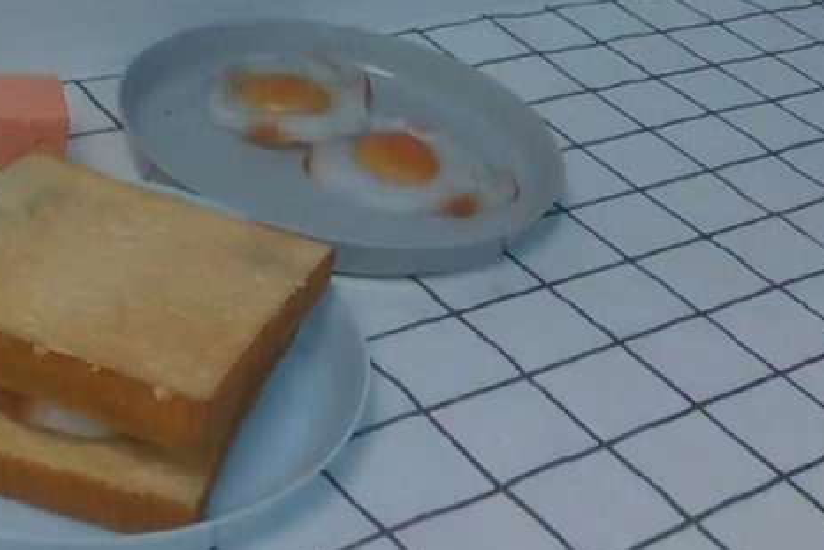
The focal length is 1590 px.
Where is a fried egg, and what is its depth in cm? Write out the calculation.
Pixel: (402, 172)
Edges: (304, 162), (509, 174)
Apparent size = sqrt((509 - 304)^2 + (174 - 162)^2) = 205 px
Actual size ≈ 9.1 cm
Distance from the camera = focal length * actual size / apparent size = 1590 * 9.1 / 205 = 70.6 cm
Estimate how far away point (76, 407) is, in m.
0.441
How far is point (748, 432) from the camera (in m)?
0.568
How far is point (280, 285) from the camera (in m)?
0.498
